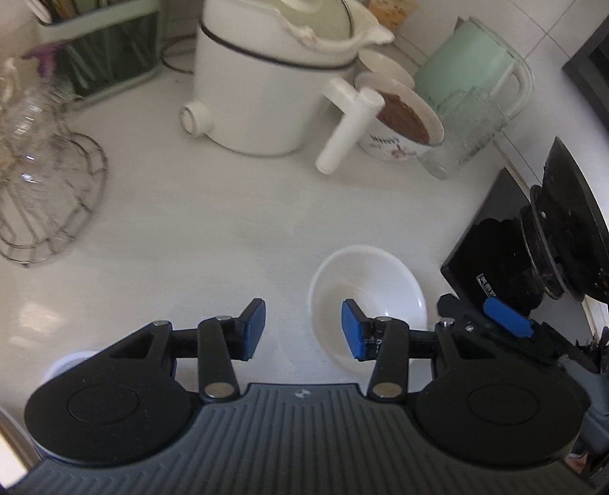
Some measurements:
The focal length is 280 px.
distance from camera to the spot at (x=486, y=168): 0.53 m
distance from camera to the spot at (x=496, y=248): 0.40 m
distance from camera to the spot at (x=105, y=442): 0.03 m
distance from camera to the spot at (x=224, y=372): 0.07 m
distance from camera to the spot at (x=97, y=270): 0.21 m
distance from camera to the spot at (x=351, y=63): 0.24 m
